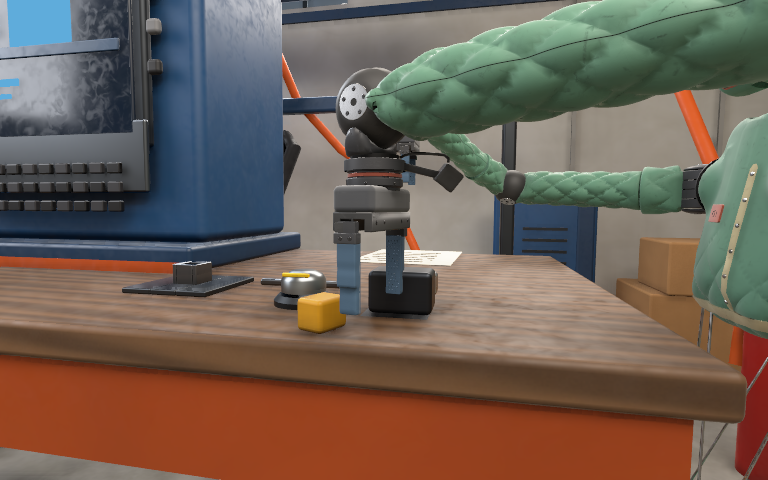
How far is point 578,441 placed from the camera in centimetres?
42.5

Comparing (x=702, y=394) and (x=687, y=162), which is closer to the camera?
(x=702, y=394)

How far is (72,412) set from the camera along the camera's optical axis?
551mm

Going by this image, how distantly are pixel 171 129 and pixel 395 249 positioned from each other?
74.8 cm

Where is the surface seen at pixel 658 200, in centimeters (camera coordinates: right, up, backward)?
(75.0, 10.8, -116.7)

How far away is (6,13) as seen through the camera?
103.7cm

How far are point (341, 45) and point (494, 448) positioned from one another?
3752 millimetres

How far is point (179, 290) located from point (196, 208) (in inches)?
14.29

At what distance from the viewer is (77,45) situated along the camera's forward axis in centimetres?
99.7

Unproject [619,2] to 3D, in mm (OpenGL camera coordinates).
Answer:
(176, 177, -318)

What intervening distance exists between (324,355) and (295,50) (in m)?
3.799

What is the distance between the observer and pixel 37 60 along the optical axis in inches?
40.50

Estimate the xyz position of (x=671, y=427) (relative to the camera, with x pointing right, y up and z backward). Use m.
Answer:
(0.274, -0.179, -0.407)

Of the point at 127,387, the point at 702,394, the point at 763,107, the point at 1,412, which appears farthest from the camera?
the point at 763,107

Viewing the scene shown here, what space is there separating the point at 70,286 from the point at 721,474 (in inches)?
86.02

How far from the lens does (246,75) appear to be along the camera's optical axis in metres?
1.182

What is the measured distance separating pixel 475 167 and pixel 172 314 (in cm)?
100.6

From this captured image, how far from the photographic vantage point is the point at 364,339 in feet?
1.566

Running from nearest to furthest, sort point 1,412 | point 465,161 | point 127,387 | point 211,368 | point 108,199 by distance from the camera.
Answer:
point 211,368, point 127,387, point 1,412, point 108,199, point 465,161

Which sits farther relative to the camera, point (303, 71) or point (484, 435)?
point (303, 71)

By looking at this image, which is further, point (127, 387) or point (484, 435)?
point (127, 387)

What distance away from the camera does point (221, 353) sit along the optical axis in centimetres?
48.9

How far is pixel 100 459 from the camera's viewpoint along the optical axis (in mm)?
547
